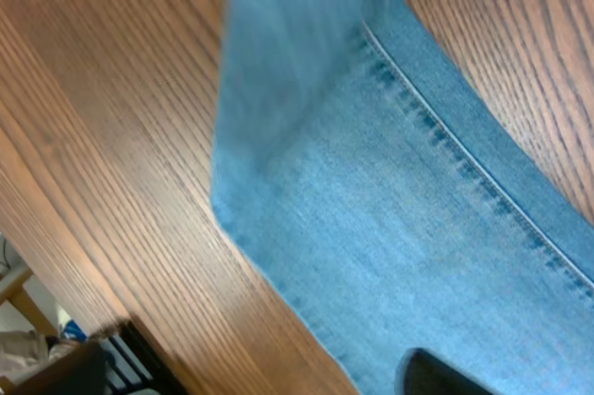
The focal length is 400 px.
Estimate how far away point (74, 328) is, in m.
0.378
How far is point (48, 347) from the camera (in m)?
1.105
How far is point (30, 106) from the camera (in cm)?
28.3
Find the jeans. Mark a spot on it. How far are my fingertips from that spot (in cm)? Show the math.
Where the fingertips would meet: pixel (253, 362), depth ≈ 9.5 cm
Jeans: pixel (405, 227), depth ≈ 25.1 cm
Forward = object depth − fingertip depth = 25.1 − 9.5 = 15.6 cm
Right of the fingertips ≈ 9.4 cm
Down from the fingertips ≈ -3.0 cm
Total distance = √(forward² + right² + down²) = √(15.6² + 9.4² + (-3.0)²) = 18.5 cm
